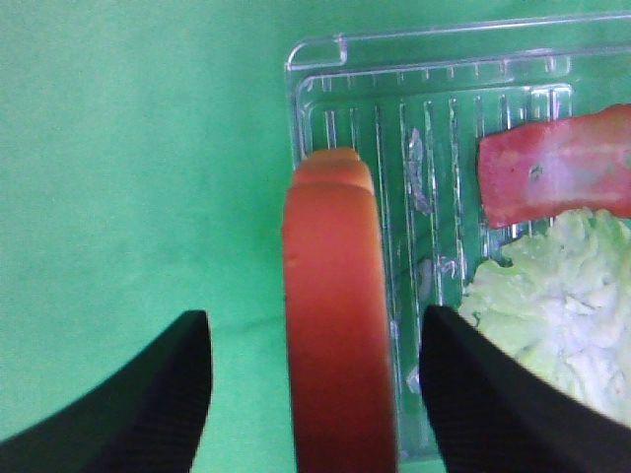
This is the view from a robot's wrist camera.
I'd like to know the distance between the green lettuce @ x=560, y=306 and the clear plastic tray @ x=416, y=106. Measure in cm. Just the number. 10.9
